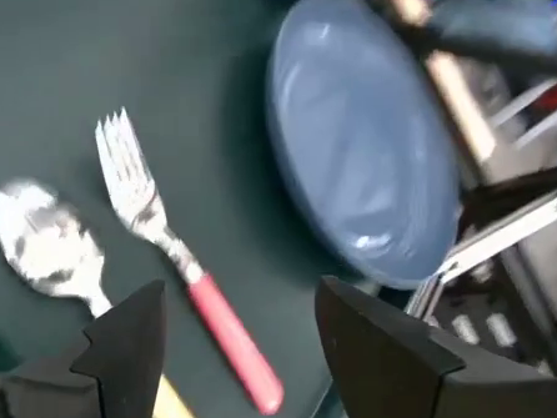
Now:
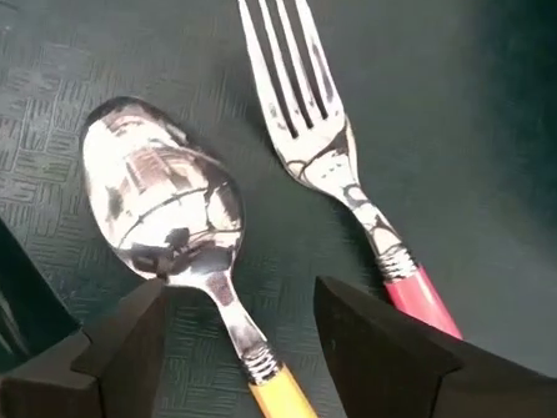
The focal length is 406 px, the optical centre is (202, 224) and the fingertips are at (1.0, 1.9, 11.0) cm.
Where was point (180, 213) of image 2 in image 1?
[65, 247]
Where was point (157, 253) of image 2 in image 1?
[51, 274]
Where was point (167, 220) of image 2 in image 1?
[57, 251]
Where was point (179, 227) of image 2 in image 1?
[65, 256]
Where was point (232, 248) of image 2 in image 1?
[97, 271]
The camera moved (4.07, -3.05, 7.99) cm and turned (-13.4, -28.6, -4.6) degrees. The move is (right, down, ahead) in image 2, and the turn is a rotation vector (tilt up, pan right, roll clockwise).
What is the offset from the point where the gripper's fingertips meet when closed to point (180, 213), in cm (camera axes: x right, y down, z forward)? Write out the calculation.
Same point in image 1: (65, 247)
Lens distortion: small
Corrected for the turn = (65, 247) rotated by (13.4, 28.6, 4.6) degrees = (276, 148)
Disparity in x = 276 − 180 = 96 px
Pixels from centre = 276 − 202 = 74 px
Depth = (focal length × move right − pixels from centre × move ahead) / disparity = (406 × 4.07 − 74 × 7.99) / 96 = (1652.42 − 591.26) / 96 = 1061.16 / 96 = 11.1 cm
Right of the camera = (x − centre x) × depth / focal length = (180 − 202) × 11.1 / 406 = -0.6 cm
Down from the camera = (y − centre y) × depth / focal length = (213 − 224) × 11.1 / 406 = -0.3 cm
From the fingertips = (right, down, depth) − fingertips = (-0.6, -0.3, 11.1) − (1.0, 1.9, 11.0) = (-1.6, -2.2, 0.1) cm
Between the fingers? no
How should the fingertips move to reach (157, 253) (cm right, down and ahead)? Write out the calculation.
Same point in image 1: (51, 274)
Lens distortion: small
Corrected for the turn = (51, 274) rotated by (13.4, 28.6, 4.6) degrees = (262, 173)
Disparity in x = 262 − 157 = 105 px
Pixels from centre = 262 − 202 = 60 px
Depth = (focal length × move right − pixels from centre × move ahead) / disparity = (406 × 4.07 − 60 × 7.99) / 105 = (1652.42 − 479.4) / 105 = 1173.02 / 105 = 11.2 cm
Right of the camera = (x − centre x) × depth / focal length = (157 − 202) × 11.2 / 406 = -1.2 cm
Down from the camera = (y − centre y) × depth / focal length = (253 − 224) × 11.2 / 406 = 0.8 cm
From the fingertips = (right, down, depth) − fingertips = (-1.2, 0.8, 11.2) − (1.0, 1.9, 11.0) = (-2.2, -1.1, 0.2) cm
Between the fingers? maybe
